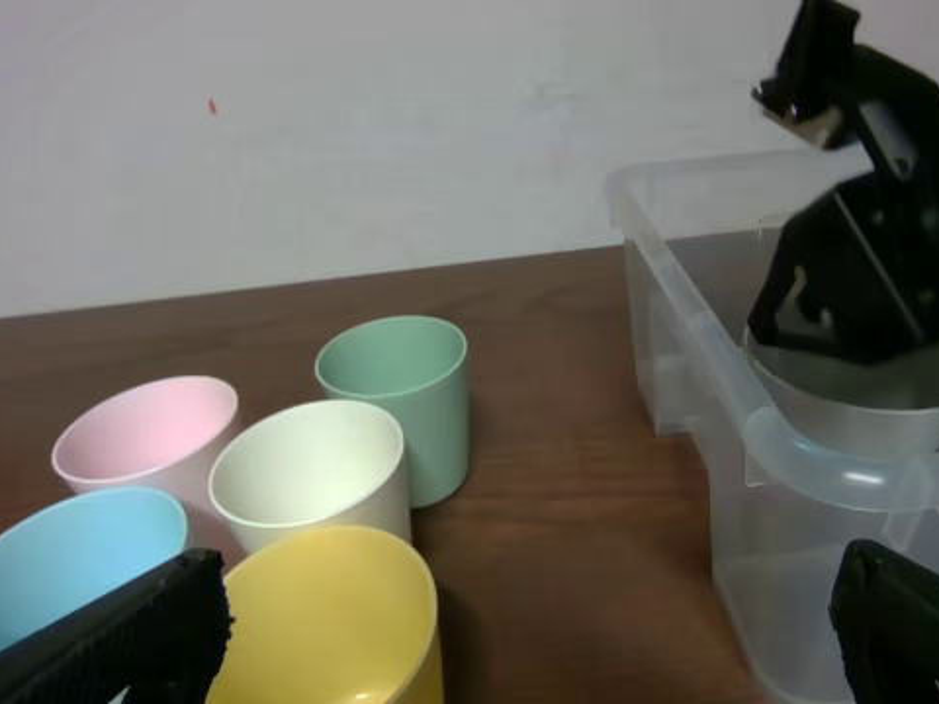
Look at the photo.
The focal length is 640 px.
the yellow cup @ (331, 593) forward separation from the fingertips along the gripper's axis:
9.5cm
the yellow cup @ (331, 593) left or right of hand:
Left
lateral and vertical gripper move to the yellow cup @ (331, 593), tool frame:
6.6cm left and 10.4cm down
